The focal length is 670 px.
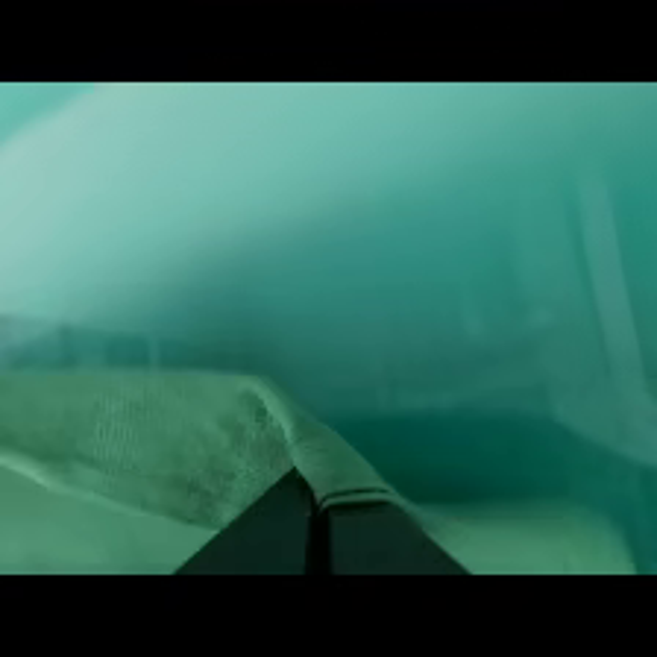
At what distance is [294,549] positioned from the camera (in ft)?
0.45

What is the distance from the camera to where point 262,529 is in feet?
0.47

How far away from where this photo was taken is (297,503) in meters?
0.16

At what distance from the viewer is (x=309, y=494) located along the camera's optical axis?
0.17 meters

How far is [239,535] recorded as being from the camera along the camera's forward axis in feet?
0.47

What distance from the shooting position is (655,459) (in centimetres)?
25.8

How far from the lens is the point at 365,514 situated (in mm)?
151

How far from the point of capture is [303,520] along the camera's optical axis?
151 millimetres

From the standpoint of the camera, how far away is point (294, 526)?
0.15 meters

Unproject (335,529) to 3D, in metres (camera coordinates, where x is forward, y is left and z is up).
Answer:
(0.146, -0.011, -0.036)
